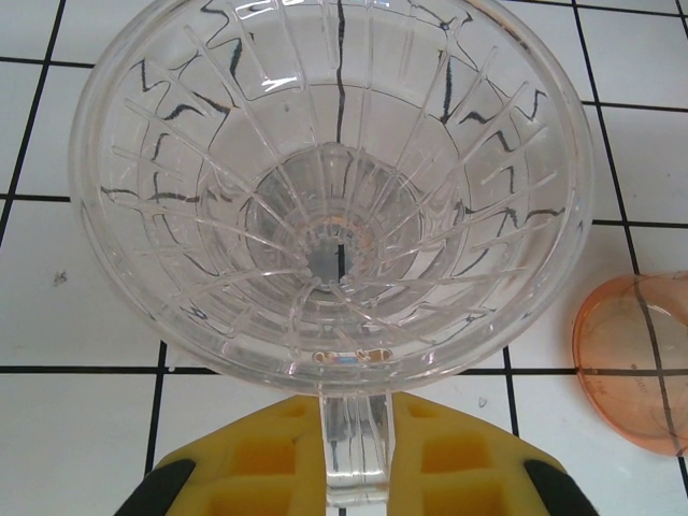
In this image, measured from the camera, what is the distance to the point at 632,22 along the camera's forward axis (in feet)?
1.17

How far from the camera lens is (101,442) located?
0.22m

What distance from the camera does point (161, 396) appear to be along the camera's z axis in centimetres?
22.7

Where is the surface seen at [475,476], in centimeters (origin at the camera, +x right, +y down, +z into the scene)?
(1.9, 3.1, 6.0)

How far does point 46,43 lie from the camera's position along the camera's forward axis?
0.29 m

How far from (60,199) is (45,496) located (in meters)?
0.16

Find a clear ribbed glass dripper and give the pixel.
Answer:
(333,194)

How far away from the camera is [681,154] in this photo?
318 millimetres

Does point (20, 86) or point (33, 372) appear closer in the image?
point (33, 372)

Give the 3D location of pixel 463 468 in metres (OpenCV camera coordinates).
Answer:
(0.020, 0.035, 0.071)

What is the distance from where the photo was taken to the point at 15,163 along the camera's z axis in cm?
26.0

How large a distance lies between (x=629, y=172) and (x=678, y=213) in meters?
0.04

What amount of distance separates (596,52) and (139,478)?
17.22 inches

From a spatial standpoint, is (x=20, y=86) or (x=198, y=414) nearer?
(x=198, y=414)

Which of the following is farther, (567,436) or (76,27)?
(76,27)

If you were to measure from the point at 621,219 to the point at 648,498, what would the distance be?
0.570 ft

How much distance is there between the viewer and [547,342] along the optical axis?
26.1cm

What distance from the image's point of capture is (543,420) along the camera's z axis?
0.24 meters
